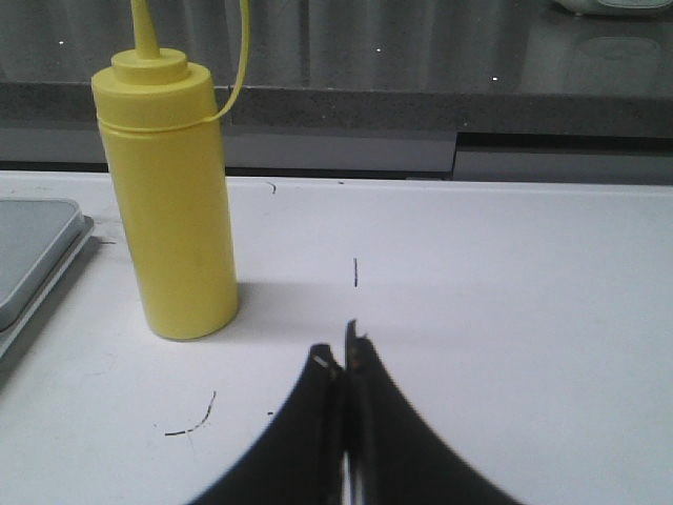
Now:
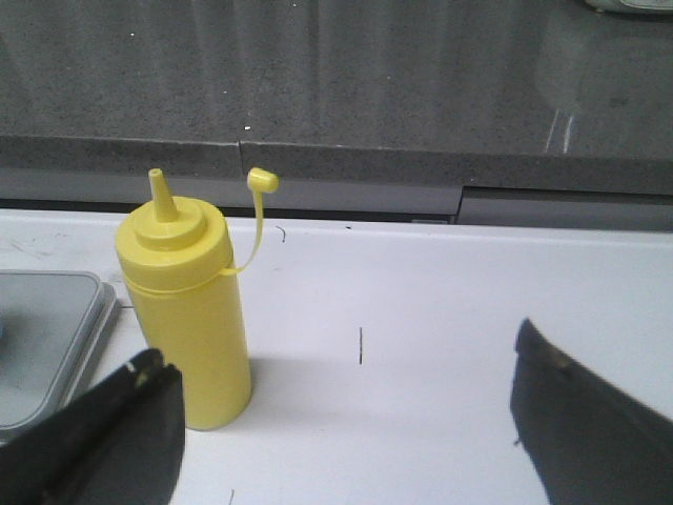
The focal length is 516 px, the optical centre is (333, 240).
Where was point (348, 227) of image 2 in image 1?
[341, 183]
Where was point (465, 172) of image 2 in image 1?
[458, 115]
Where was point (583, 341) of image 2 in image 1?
[590, 267]
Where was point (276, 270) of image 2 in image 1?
[265, 215]
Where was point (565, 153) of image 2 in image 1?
[557, 92]
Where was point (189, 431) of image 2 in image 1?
[164, 340]
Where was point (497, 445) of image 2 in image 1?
[507, 352]
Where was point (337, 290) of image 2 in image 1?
[329, 230]
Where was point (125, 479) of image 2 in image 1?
on the gripper
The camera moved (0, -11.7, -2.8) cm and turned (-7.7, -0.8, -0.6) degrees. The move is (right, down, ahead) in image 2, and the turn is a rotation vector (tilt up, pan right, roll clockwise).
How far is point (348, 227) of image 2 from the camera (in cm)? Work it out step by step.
In image 1: (341, 183)
Lens distortion: small
Without the rotation = (341, 183) rotated by (7.7, 0.8, 0.6) degrees = (349, 111)
Disparity in y = 111 - 227 = -116 px
Pixels from centre = 111 - 240 = -129 px
Depth = (focal length * move down - pixels from centre * move ahead) / disparity = (516 * (-11.7) - (-129) * (-2.8)) / (-116) = (-6037.2 - 361.2) / (-116) = -6398.4 / (-116) = 55.2 cm
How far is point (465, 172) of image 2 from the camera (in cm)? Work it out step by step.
In image 1: (458, 115)
Lens distortion: small
Without the rotation = (458, 115) rotated by (7.7, 0.8, 0.6) degrees = (473, 39)
Disparity in y = 39 - 172 = -133 px
Pixels from centre = 39 - 240 = -201 px
Depth = (focal length * move down - pixels from centre * move ahead) / disparity = (516 * (-11.7) - (-201) * (-2.8)) / (-133) = (-6037.2 - 562.8) / (-133) = -6600 / (-133) = 49.6 cm
